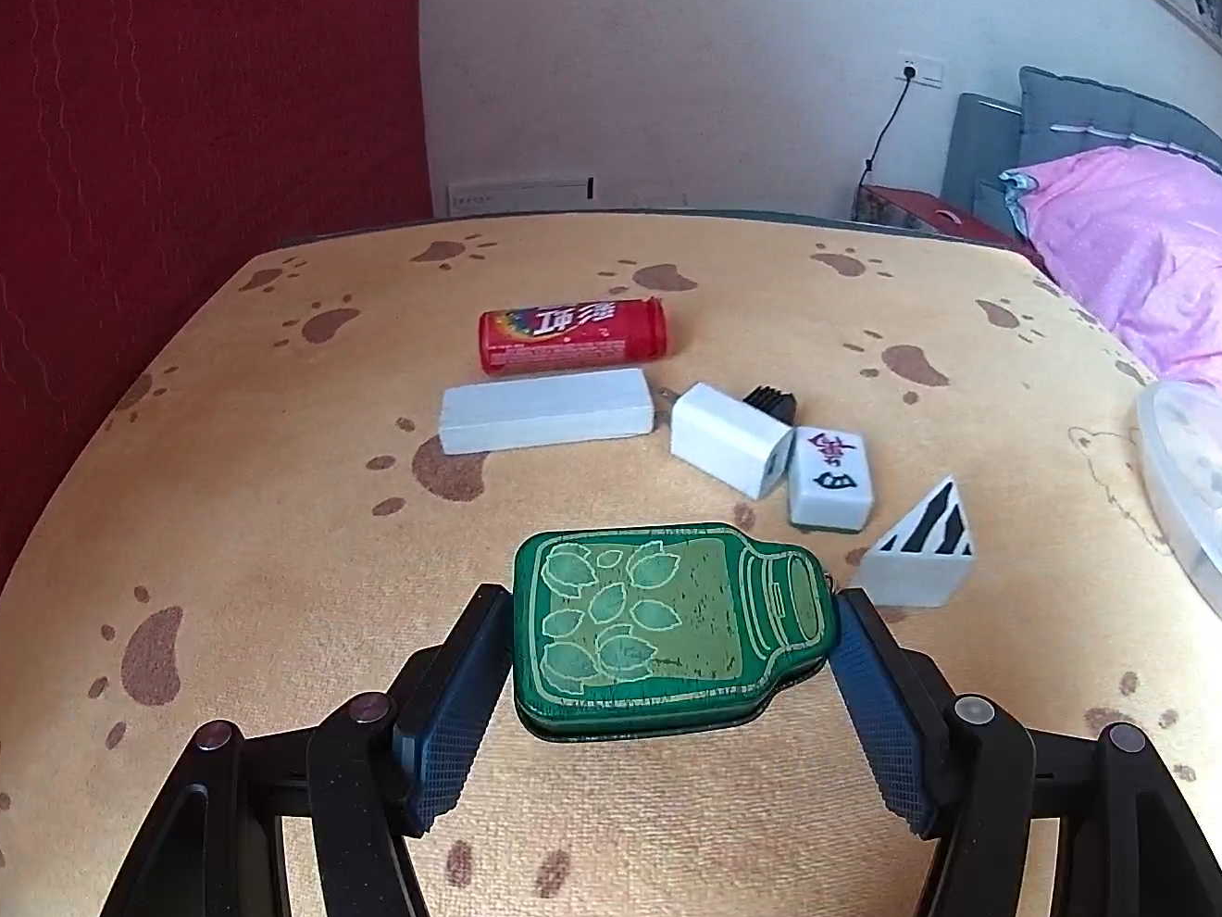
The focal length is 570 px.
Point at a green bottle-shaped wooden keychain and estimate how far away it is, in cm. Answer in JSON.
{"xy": [639, 629], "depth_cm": 10.4}
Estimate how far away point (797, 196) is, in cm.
152.9
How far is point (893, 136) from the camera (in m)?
1.436
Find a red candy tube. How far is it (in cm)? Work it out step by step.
Position in the image: (582, 332)
Opposite edges: (479, 344), (665, 328)
Size in pixels = √((665 − 479)² + (344 − 328)²) = 187 px
True size ≈ 8.9 cm
Depth = focal length × true size / size in pixels = 570 × 8.9 / 187 = 27.1 cm
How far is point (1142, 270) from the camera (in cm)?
89.5
